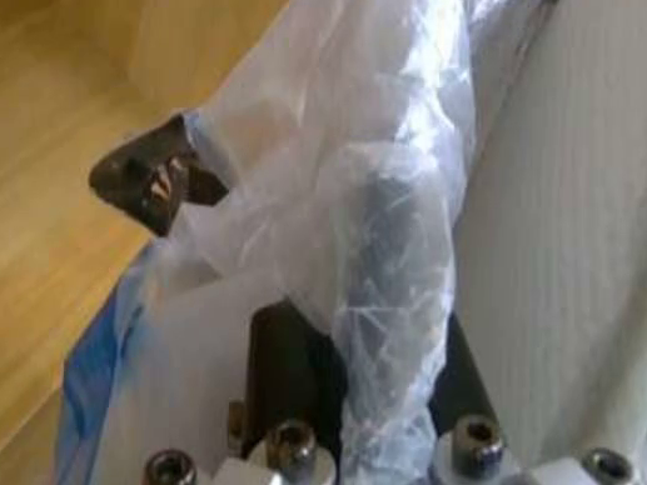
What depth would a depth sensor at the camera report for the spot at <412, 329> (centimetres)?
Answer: 11.0 centimetres
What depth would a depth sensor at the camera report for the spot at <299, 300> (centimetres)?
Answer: 12.7 centimetres
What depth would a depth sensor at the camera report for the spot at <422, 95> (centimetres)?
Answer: 12.5 centimetres
